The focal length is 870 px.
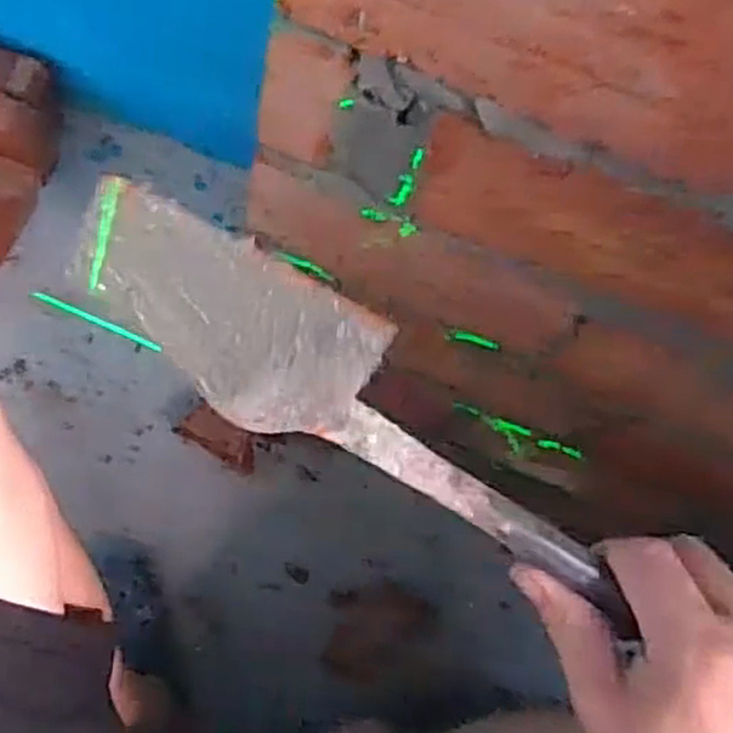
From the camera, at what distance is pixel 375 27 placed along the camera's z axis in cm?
39.6

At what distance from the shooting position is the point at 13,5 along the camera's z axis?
2.942ft

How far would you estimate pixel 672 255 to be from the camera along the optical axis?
48.9cm

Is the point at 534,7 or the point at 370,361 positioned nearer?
the point at 370,361

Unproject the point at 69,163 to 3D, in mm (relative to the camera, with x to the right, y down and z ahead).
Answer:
(-346, -235, 985)

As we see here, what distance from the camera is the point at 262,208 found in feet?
1.86

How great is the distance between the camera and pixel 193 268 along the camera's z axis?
1.034 ft

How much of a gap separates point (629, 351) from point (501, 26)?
264 millimetres

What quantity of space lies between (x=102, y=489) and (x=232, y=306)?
619 mm

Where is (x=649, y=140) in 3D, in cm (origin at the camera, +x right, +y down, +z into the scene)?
(11.6, -9.4, 40.5)

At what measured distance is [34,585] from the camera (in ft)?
1.71

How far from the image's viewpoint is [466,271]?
567mm

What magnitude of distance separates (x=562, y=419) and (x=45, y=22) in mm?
666

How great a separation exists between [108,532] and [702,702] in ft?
2.15

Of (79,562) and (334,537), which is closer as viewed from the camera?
(79,562)

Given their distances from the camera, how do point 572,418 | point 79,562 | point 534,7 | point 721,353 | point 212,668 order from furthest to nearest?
1. point 212,668
2. point 572,418
3. point 79,562
4. point 721,353
5. point 534,7

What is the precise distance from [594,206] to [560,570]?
0.617ft

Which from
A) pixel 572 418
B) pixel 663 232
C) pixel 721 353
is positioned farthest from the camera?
pixel 572 418

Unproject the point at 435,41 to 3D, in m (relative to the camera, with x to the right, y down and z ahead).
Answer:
(0.026, -0.139, 0.401)

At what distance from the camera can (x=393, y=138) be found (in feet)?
1.55

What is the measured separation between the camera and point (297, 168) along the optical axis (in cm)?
53.0

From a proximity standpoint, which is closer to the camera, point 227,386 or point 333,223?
point 227,386

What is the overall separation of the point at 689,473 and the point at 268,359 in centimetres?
45.7
